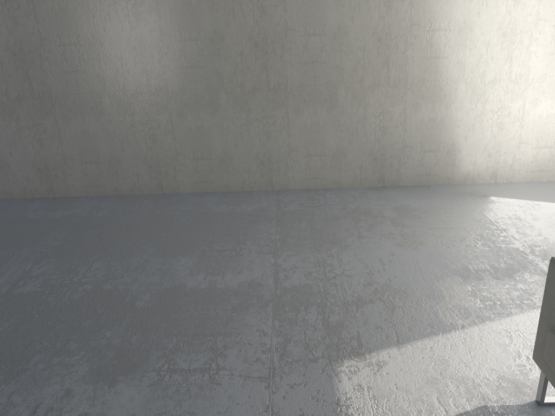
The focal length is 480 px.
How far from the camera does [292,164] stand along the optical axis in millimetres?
4265

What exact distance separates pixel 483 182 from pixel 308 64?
1880mm

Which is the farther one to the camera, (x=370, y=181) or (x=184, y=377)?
(x=370, y=181)

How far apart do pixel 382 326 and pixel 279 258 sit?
919 mm

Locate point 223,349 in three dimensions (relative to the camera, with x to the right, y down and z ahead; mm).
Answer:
(-251, 652, 2219)

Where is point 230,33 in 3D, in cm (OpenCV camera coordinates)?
(-38, -141, 389)

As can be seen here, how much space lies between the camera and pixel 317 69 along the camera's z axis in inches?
157

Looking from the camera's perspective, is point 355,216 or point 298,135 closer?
point 355,216

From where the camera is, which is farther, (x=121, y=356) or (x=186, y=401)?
(x=121, y=356)

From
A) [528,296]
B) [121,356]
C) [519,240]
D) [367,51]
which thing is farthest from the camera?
[367,51]

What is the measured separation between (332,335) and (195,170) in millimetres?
2434

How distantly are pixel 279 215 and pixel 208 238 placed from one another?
2.08ft

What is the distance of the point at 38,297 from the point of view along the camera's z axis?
2.72m

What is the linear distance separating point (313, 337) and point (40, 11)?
11.1 feet

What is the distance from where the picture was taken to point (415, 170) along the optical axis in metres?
4.27

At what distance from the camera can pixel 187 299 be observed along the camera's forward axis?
2641 mm

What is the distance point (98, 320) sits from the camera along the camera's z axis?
8.12 ft

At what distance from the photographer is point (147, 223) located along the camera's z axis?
370 cm

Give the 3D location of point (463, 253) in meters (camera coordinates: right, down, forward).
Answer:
(1.17, 0.29, 3.03)

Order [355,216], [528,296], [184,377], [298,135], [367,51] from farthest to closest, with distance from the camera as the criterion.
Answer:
[298,135] > [367,51] > [355,216] > [528,296] > [184,377]

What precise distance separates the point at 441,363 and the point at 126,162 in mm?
3201

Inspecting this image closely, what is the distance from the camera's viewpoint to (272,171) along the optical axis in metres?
4.29

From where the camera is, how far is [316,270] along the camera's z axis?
2.89m
